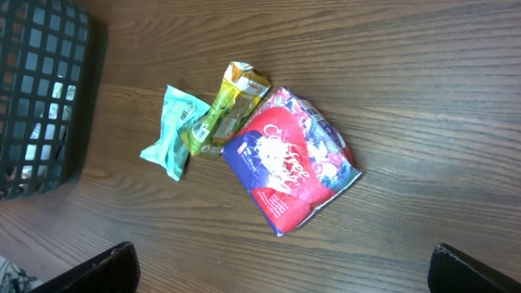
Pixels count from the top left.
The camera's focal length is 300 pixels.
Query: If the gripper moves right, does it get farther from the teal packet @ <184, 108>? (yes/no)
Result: yes
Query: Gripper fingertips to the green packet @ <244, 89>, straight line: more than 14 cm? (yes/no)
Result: yes
